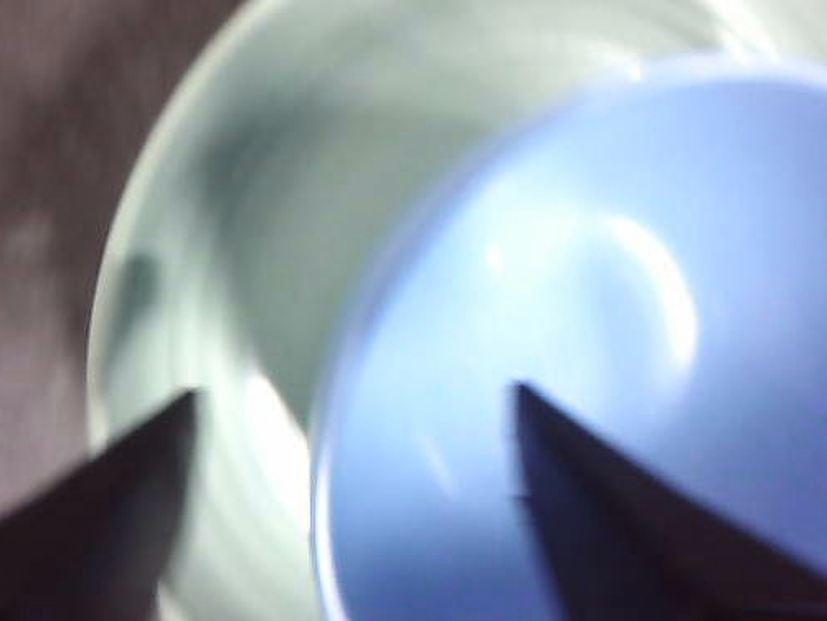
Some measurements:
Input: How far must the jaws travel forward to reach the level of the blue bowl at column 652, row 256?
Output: 2.2 inches
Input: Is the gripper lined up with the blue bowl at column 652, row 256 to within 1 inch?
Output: nope
